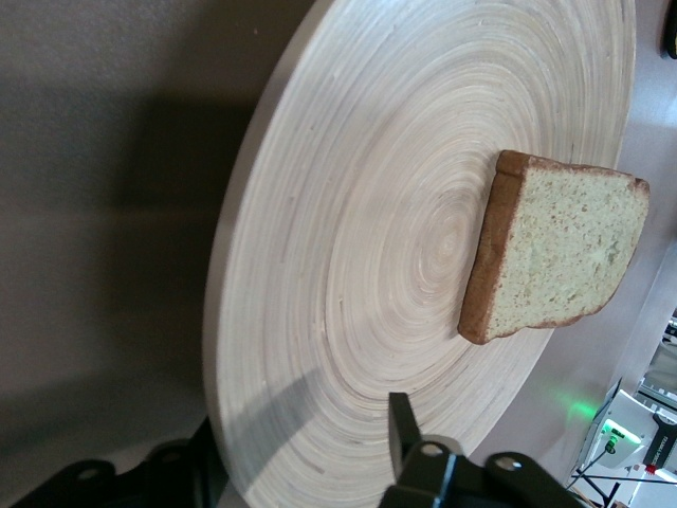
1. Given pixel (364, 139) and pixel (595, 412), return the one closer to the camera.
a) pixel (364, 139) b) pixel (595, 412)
a)
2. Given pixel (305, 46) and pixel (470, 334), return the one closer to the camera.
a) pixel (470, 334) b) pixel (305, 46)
b)
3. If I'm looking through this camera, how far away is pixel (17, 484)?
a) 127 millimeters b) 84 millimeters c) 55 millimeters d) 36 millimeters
a)
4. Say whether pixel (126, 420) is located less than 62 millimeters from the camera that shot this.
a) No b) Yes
a)
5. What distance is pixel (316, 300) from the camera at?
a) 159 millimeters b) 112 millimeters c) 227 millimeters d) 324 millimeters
a)
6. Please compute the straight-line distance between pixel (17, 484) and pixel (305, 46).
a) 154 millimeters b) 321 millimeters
a)
